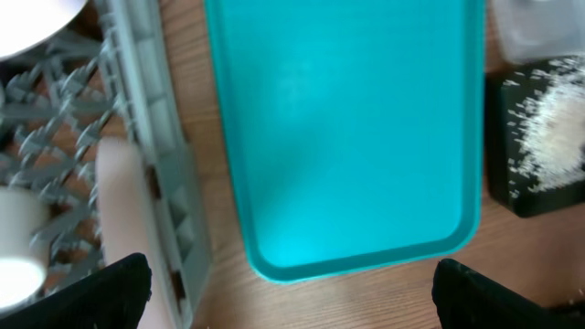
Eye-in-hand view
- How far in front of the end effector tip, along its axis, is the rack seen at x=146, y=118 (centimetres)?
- 14.9 centimetres
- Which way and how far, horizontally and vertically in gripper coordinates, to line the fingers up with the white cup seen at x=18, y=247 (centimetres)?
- 22.0 centimetres left, 9.1 centimetres down
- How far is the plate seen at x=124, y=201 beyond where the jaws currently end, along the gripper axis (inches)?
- 3.5 inches
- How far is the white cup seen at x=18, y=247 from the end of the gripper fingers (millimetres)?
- 263 millimetres
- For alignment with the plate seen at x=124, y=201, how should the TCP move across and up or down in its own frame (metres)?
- 0.107 metres left, 0.032 metres down
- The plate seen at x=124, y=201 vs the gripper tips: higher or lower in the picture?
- Higher
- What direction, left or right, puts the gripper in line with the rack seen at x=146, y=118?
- Left
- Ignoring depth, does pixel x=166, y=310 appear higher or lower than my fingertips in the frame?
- Lower
